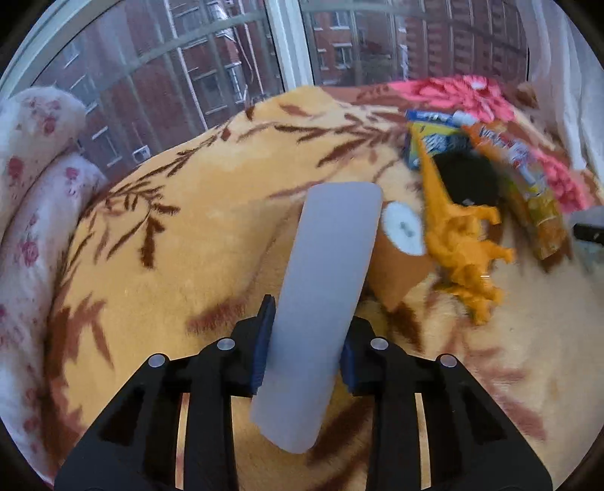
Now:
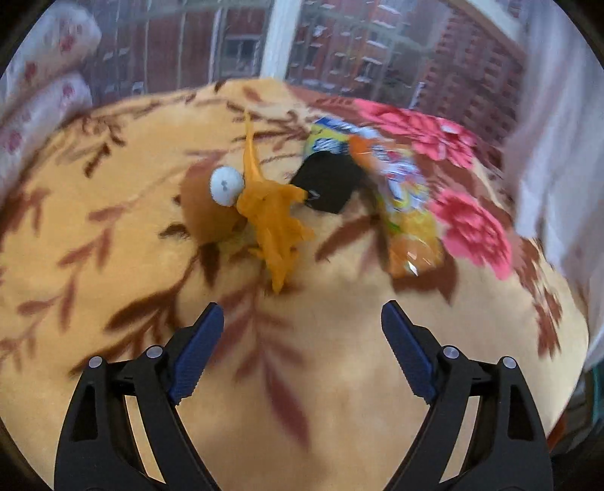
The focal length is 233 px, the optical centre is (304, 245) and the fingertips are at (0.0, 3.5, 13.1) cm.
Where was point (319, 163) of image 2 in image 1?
[458, 167]
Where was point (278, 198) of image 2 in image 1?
[476, 223]
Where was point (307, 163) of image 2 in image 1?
[445, 171]
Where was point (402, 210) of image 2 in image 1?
[534, 193]
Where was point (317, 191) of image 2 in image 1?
[471, 199]
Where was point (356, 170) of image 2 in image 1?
[489, 165]
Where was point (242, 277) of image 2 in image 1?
[444, 325]
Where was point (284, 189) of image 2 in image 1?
[479, 211]
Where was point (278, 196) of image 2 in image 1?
[475, 222]
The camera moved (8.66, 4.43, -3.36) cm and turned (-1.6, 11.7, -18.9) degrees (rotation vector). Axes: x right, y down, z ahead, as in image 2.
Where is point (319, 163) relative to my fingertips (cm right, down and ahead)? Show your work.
In image 1: (458, 167)
Lens distortion: too large to triangulate
Depth ≈ 20.0 cm
Right of the camera ≈ 1.4 cm
Down from the camera ≈ -7.4 cm
Offset = (right, down, depth) - fingertips = (1.4, -7.4, 20.0) - (0.0, 3.5, 13.1) = (1.4, -10.9, 6.9) cm
Between the fingers? no
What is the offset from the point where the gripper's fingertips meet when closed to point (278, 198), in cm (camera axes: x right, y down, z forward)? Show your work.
In image 1: (476, 223)
Lens distortion: too large to triangulate
Depth ≈ 15.0 cm
Right of the camera = (x - centre x) * depth / focal length = (278 - 304) * 15.0 / 233 = -1.7 cm
Down from the camera = (y - centre y) * depth / focal length = (198 - 245) * 15.0 / 233 = -3.0 cm
Offset = (right, down, depth) - fingertips = (-1.7, -3.0, 15.0) - (0.0, 3.5, 13.1) = (-1.7, -6.5, 1.9) cm
Between the fingers? no
